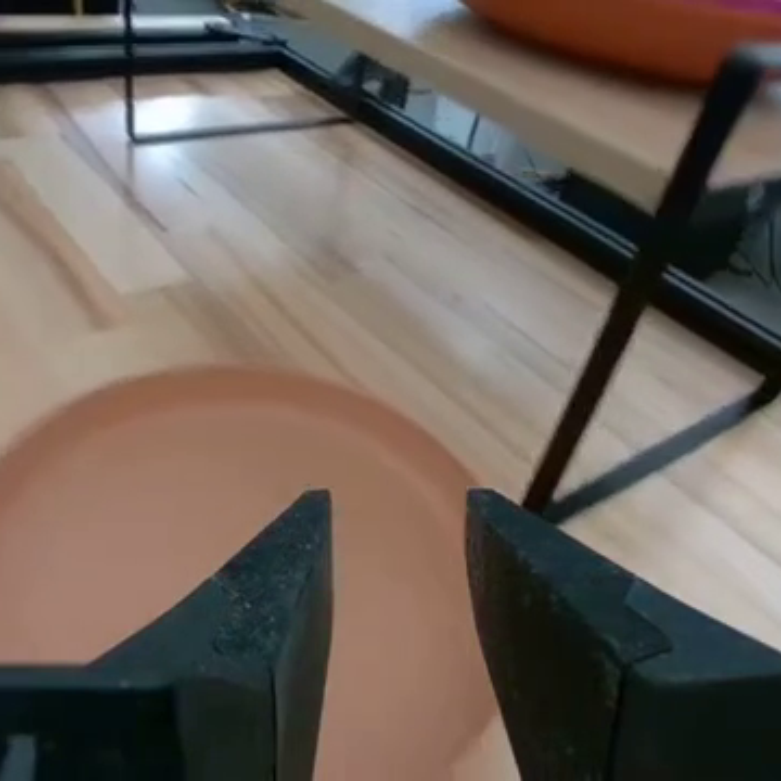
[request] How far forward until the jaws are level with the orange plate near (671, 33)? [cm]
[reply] ~15.2 cm
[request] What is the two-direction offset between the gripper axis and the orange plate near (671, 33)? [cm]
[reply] right: 9.4 cm and up: 8.5 cm
